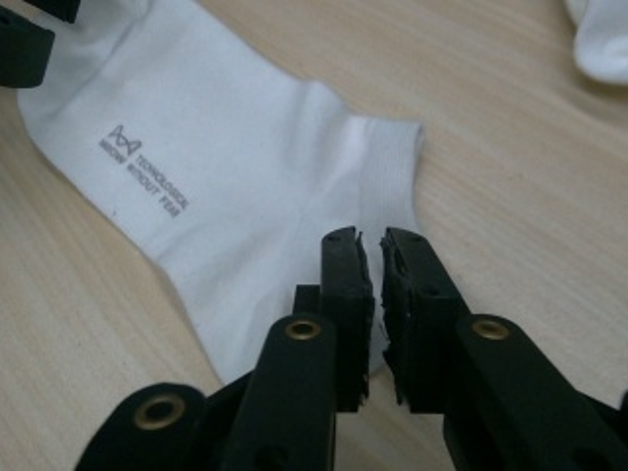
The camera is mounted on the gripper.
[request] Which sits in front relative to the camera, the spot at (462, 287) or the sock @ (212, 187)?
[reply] the spot at (462, 287)
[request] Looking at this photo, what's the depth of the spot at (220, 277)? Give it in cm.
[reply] 12.8 centimetres
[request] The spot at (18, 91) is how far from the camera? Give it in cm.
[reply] 17.2 centimetres
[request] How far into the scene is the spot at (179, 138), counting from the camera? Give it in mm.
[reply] 154 millimetres
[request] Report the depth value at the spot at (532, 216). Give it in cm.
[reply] 12.7 centimetres
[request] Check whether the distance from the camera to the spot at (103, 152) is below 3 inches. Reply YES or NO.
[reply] NO
